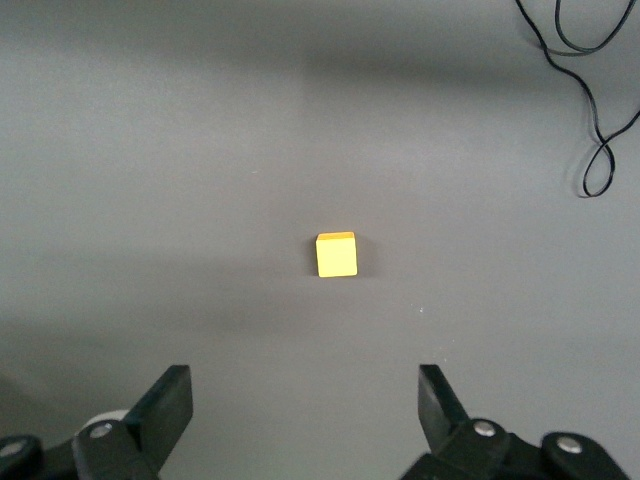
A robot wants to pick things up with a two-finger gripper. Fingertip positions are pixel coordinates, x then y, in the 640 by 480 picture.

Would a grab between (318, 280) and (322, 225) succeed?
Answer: Yes

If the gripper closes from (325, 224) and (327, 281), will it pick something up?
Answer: Yes

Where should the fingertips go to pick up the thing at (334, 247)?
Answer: [[310, 253], [362, 252]]

